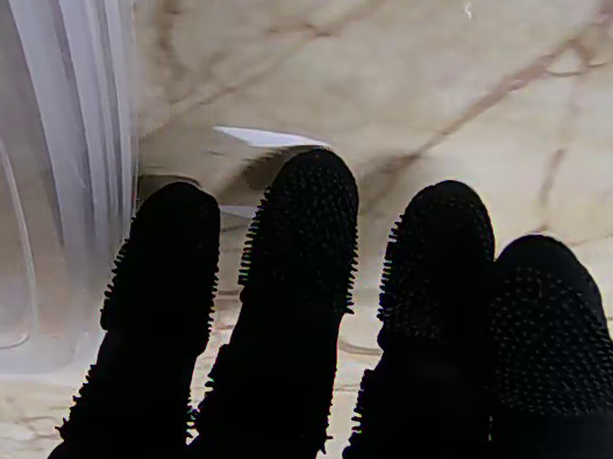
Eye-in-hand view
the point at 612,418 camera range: 103 mm
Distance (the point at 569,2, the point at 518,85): 16 mm
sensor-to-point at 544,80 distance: 112 mm
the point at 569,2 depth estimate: 99 mm
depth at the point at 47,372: 207 mm
